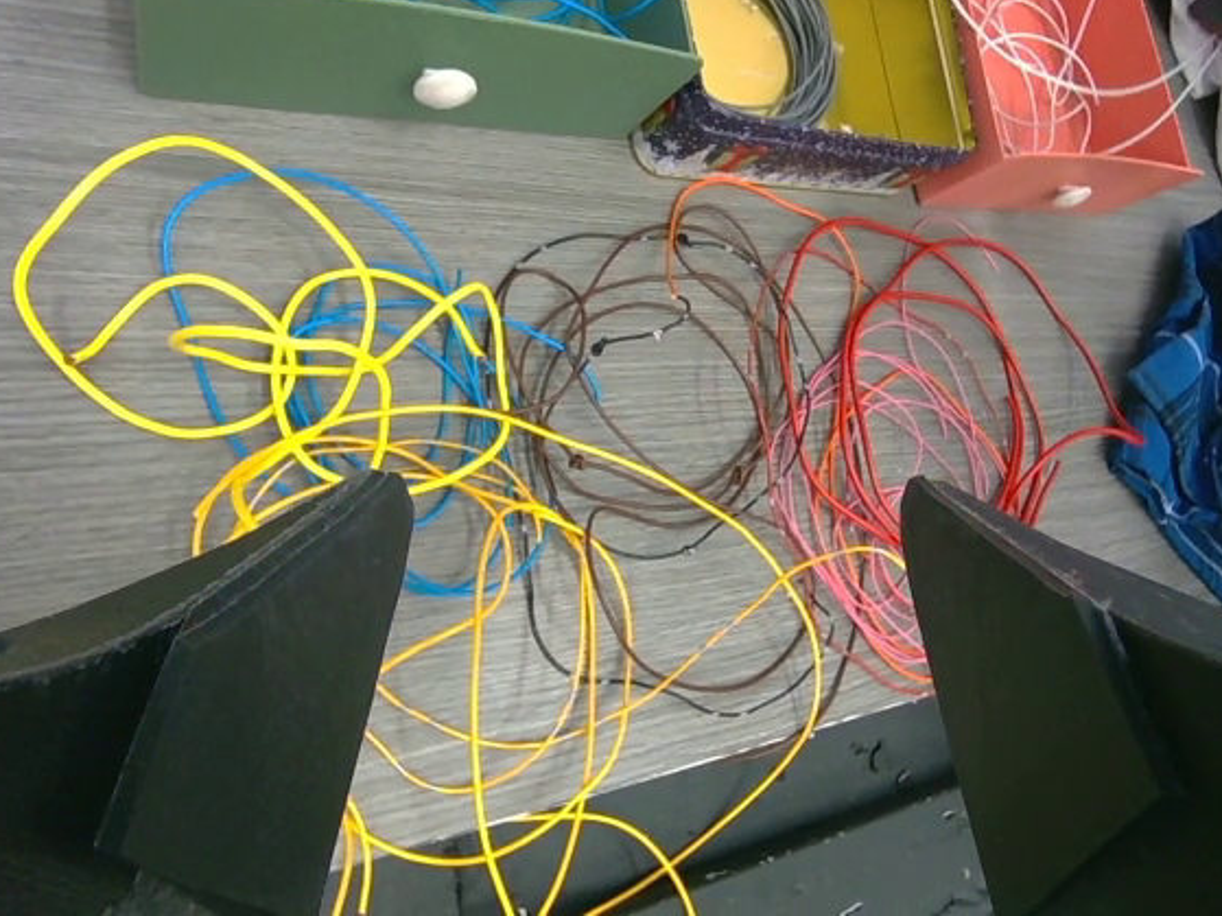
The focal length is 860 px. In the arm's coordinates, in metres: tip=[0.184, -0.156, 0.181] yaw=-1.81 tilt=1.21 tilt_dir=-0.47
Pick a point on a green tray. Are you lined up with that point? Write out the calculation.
Green tray: pixel (226, 36)
Going straight down, the gripper lands at: (400, 567)
Offset right in the image ≈ -0.076 m
Offset up in the image ≈ 0.149 m
Image right, in the arm's axes = (cos(yaw), sin(yaw)) = (cos(-1.81), sin(-1.81)) = (-0.237, -0.972)
Image up, in the arm's axes = (-sin(yaw), cos(yaw)) = (0.972, -0.237)
Move = offset right × image right + offset up × image up = -0.076 × (-0.237, -0.972) + 0.149 × (0.972, -0.237) = (0.163, 0.039) m
Target = tip + move = (0.184, -0.156) + (0.163, 0.039) = (0.347, -0.117) m
Length of the move = √(0.163² + 0.039²) = 0.168 m
Lined up (within 0.02 m)? 0.168 ≥ 0.02, so no
